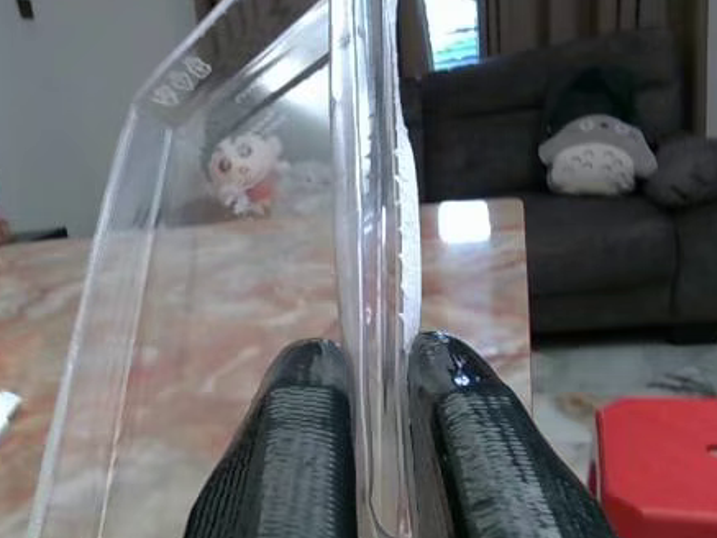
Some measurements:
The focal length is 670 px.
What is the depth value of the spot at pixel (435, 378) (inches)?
around 3.2 in
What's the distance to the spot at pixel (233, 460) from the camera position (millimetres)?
around 65 mm
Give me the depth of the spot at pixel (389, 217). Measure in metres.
around 0.109 m
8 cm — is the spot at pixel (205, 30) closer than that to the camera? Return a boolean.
false
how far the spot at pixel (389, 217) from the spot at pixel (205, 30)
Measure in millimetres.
around 118 mm
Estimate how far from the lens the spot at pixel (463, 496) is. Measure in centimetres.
around 6.1 cm
